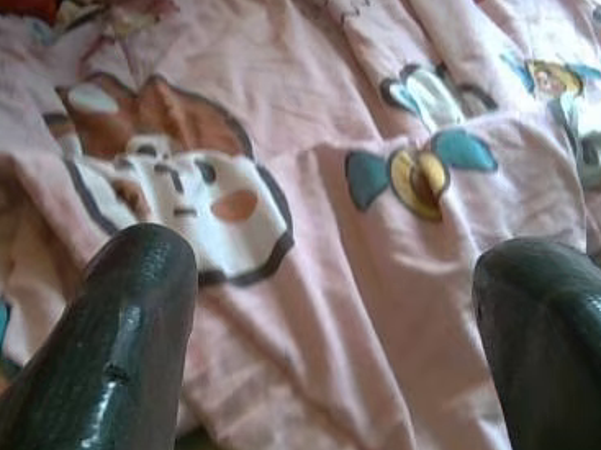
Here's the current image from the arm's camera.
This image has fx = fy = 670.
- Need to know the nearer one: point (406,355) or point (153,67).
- Point (406,355)
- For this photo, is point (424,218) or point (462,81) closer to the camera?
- Point (424,218)
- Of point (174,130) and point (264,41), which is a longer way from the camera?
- Point (264,41)
